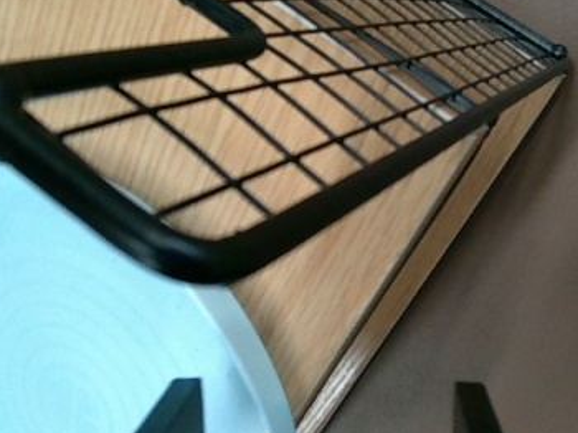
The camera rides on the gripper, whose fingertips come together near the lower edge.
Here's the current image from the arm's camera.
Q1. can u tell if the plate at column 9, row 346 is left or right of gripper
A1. It's left for the plate at column 9, row 346.

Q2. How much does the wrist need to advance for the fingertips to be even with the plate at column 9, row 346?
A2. Around 0.050 m to go.

